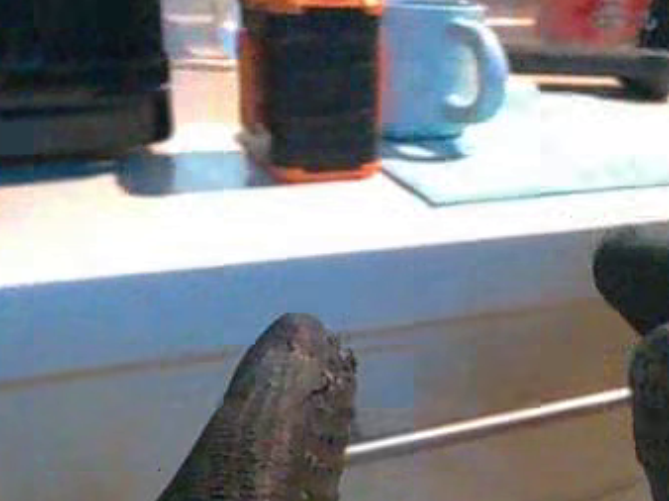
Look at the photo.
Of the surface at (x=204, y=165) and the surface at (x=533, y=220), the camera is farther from the surface at (x=204, y=165).
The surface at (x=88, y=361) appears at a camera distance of 11 inches.
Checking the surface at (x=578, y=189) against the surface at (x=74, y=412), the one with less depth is the surface at (x=74, y=412).
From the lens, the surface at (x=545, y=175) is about 15 inches away.
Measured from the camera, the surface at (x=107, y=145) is 16 inches away.
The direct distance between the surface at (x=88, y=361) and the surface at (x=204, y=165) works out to 6 inches.
